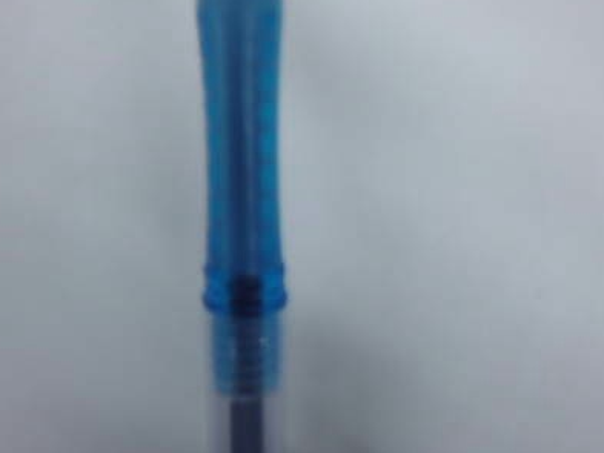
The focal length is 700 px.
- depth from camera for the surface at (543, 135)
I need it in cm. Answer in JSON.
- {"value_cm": 12.5}
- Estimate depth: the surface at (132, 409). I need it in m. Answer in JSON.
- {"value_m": 0.128}
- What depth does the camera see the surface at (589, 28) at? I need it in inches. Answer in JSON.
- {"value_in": 4.9}
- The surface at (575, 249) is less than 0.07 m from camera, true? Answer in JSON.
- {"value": false}
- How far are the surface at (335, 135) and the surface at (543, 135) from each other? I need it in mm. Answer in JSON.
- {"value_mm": 37}
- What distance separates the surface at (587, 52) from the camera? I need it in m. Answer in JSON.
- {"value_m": 0.124}
